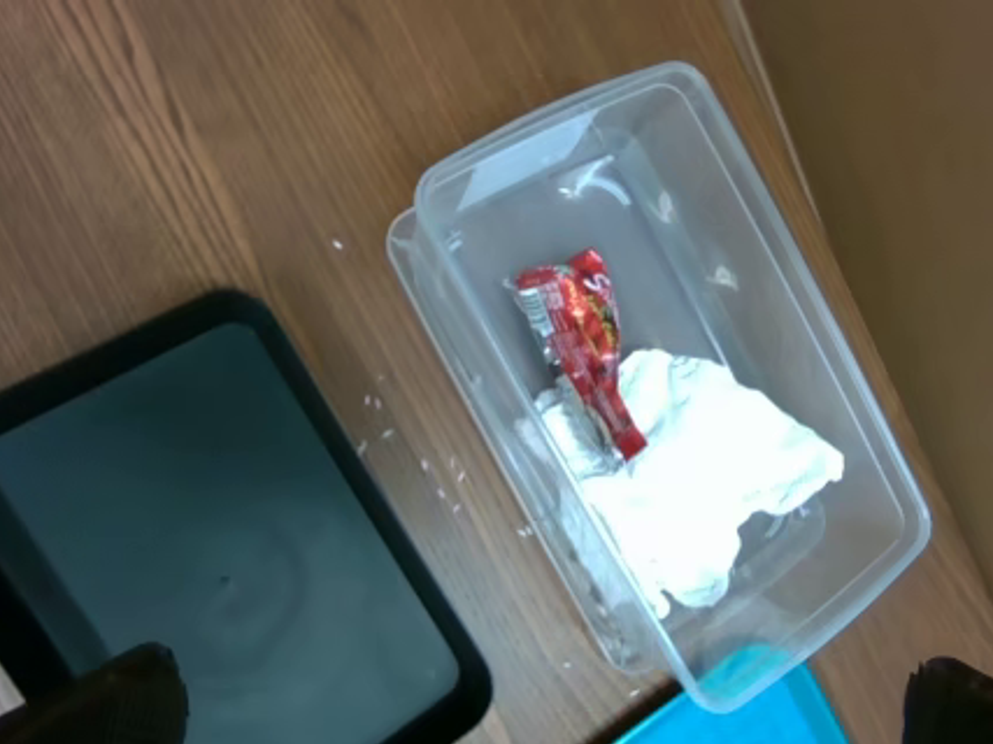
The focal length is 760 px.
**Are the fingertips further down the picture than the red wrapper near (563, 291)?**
yes

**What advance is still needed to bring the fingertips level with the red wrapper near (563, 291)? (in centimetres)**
38.1

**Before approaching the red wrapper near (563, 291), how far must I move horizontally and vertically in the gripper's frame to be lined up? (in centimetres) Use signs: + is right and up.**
0.8, -6.1

